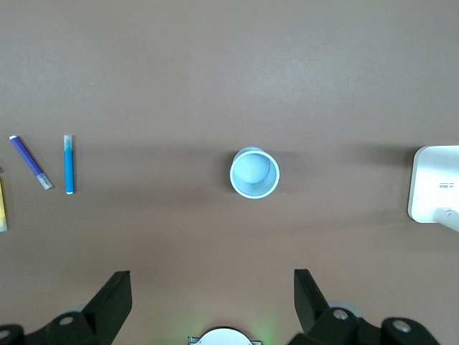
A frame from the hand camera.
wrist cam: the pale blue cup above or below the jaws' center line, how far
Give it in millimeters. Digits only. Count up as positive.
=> 11
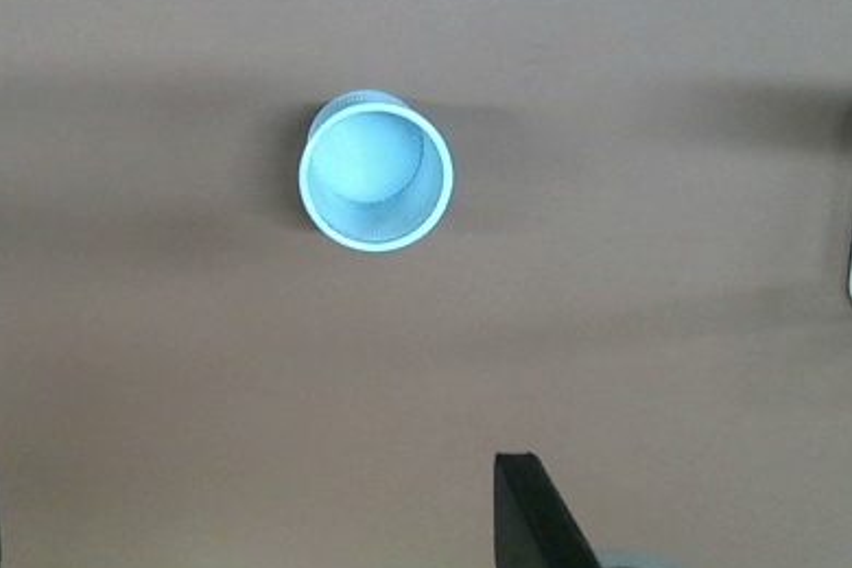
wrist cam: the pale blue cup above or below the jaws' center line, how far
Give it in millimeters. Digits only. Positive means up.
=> 9
